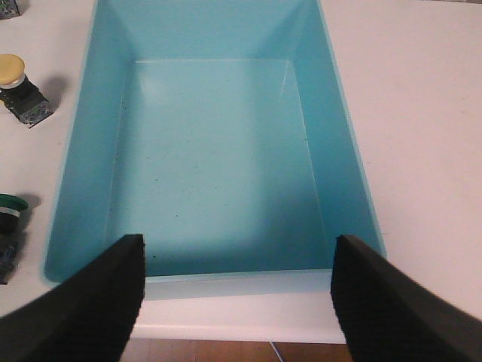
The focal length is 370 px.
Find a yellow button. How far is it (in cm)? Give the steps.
Position in the image: (12, 65)
Edge pixels: (12, 54), (12, 82)
Apparent span = 82 - 54 = 28 px
Actual span ≈ 2.9 cm
Distance = focal length * actual span / apparent span = 370 * 2.9 / 28 = 38.3 cm
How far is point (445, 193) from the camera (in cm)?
41.4
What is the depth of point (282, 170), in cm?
40.7
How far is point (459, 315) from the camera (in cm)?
7.3
